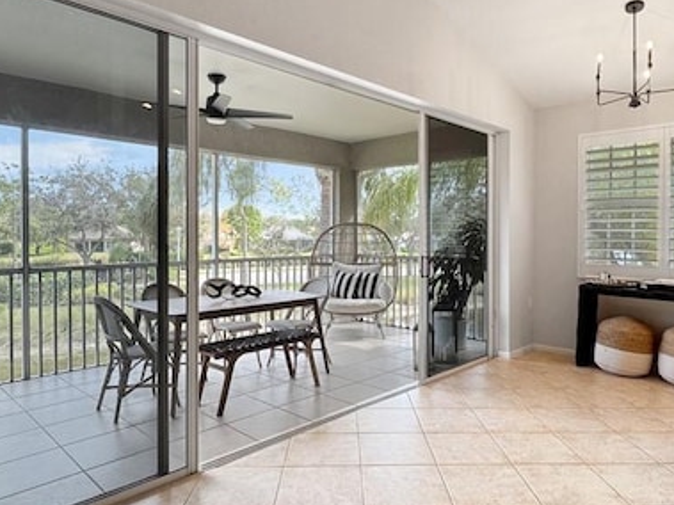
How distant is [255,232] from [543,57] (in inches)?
161

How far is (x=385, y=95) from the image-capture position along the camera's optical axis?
357 cm

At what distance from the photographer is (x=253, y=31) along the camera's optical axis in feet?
8.57

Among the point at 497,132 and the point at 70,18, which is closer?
the point at 70,18

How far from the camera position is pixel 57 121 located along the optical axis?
2165 mm

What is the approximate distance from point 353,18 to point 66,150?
186 centimetres

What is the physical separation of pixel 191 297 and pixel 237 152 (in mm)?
4418

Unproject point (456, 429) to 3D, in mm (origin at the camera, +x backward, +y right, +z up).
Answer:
(-3045, 752, -1114)

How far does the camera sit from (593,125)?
473 cm

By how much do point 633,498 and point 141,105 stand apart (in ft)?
9.38

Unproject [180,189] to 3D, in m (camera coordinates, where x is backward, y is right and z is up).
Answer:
(-2.53, -0.75, 0.30)

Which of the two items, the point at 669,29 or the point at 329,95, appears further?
the point at 329,95

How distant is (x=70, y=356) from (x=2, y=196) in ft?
2.34

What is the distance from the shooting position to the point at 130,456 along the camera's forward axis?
233cm

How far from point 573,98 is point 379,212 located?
3.17 m

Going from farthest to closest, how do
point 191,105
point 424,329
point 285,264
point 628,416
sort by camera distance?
point 285,264 > point 424,329 > point 628,416 > point 191,105

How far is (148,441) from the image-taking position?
7.86ft

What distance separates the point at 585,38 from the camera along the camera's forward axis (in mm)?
3856

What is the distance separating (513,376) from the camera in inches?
165

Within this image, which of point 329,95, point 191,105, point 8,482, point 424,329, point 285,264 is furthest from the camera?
point 285,264

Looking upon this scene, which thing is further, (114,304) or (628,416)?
(628,416)

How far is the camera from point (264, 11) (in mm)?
2663

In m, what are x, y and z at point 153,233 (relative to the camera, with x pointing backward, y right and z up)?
(-2.43, -0.85, 0.08)
